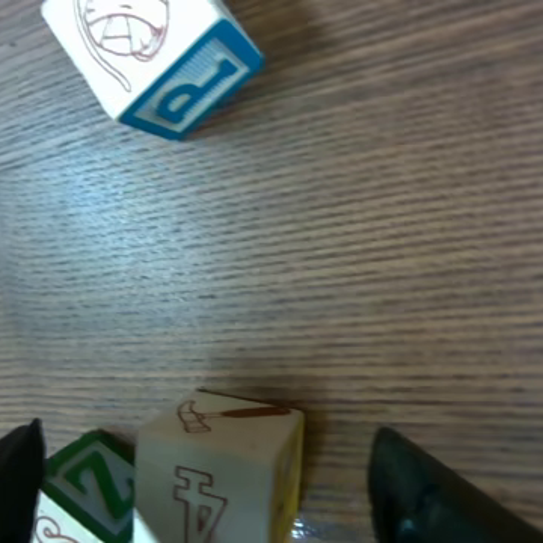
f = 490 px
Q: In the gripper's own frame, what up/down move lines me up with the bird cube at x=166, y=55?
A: 70 mm up
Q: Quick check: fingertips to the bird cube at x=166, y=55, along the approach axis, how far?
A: 29 mm
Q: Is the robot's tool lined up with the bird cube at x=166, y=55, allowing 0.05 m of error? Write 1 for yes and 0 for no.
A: 0
